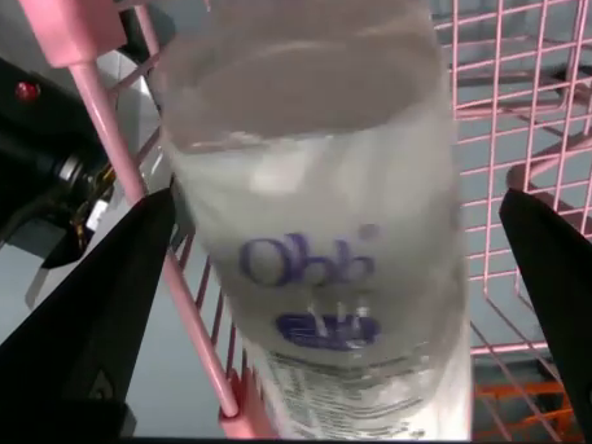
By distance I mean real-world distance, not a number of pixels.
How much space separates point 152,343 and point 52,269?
437mm

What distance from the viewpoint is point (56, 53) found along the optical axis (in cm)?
12.1

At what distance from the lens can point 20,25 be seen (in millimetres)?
555

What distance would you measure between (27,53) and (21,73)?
0.03m

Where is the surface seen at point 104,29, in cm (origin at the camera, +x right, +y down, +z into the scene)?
(-5.8, -5.8, 12.8)

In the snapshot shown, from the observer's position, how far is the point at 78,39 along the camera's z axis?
12.0cm

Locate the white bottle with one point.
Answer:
(318,207)

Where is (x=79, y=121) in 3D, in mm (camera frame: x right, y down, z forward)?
(-315, -147, 622)

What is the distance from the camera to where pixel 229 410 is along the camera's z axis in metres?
0.18

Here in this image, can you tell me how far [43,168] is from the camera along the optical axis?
0.69 m

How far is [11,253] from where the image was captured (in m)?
0.95

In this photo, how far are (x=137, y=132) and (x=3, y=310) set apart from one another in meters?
0.75

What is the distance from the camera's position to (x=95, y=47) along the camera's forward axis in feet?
0.41

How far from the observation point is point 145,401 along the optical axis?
4.212ft
